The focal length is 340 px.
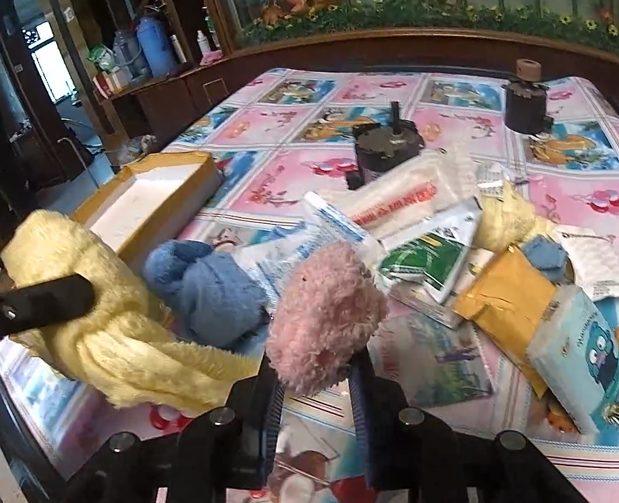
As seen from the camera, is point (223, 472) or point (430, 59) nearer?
point (223, 472)

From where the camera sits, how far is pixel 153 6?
1430 mm

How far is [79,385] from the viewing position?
0.759ft

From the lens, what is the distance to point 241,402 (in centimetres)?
8.5

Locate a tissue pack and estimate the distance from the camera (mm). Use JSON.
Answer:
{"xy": [577, 352], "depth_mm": 126}

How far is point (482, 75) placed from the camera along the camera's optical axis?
523 mm

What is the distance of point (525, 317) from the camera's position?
0.501ft

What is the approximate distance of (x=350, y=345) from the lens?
0.106 meters

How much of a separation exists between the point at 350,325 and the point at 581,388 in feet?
0.445

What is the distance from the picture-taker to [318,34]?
121.6cm

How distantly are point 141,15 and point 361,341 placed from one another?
2090 mm

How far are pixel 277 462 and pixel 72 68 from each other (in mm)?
2665

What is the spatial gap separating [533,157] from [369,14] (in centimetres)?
116.5

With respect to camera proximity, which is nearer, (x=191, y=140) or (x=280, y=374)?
(x=280, y=374)

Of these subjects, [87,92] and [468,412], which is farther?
[87,92]

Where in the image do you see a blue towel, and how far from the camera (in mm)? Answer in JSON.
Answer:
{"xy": [205, 288], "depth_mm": 210}

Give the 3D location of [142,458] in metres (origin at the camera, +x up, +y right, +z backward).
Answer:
(-0.049, -0.041, -0.063)

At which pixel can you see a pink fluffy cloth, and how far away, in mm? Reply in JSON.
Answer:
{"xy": [325, 321], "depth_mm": 103}

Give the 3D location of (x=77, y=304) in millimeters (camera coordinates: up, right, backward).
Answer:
(-21, -98, -117)

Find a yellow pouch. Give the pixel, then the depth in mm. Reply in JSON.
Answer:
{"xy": [506, 300], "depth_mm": 160}

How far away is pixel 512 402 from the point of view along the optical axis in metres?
0.157
